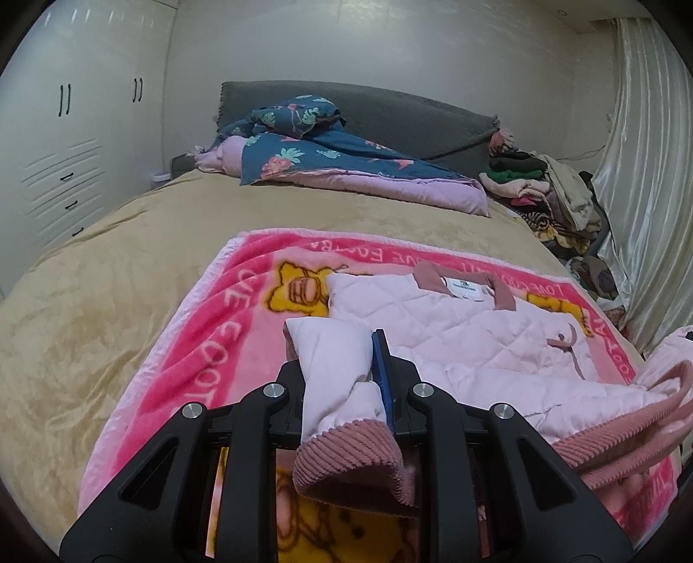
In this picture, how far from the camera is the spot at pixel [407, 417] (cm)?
7.1 cm.

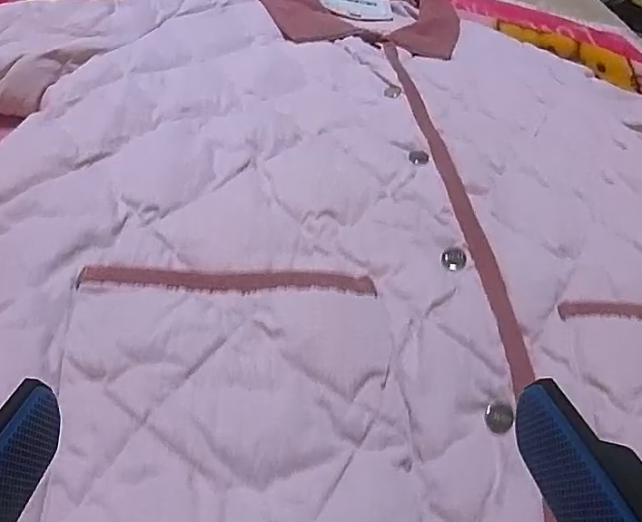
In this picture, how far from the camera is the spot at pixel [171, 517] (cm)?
18.3 cm.

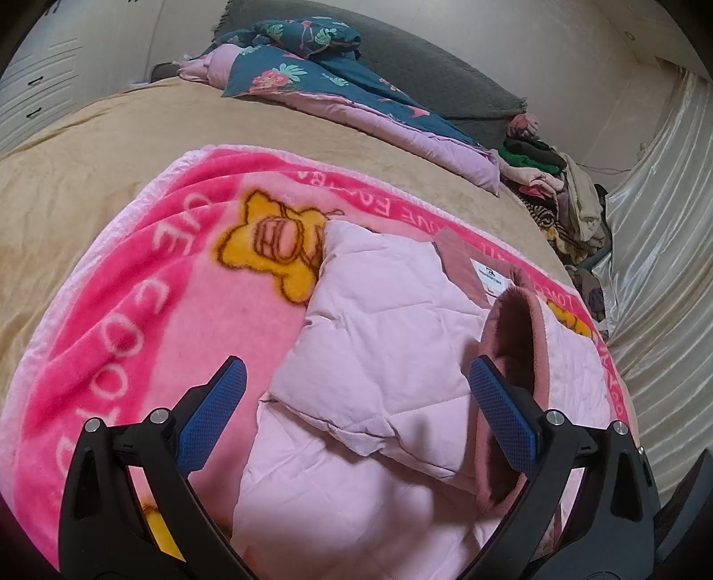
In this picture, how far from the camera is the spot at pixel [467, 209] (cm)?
74.0 cm.

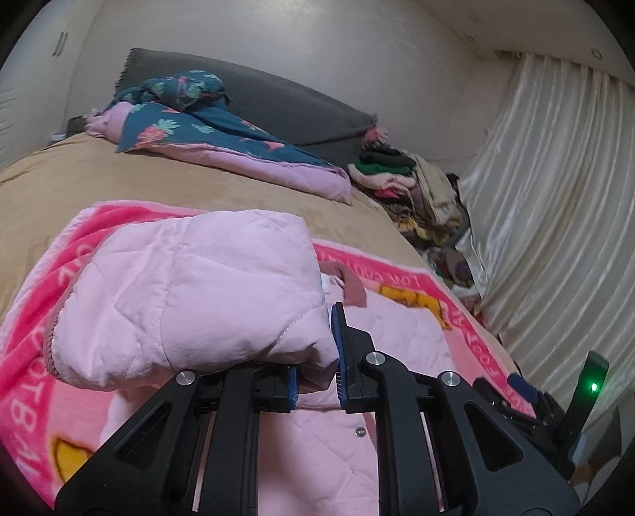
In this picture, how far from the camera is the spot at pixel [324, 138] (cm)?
179.0 cm.

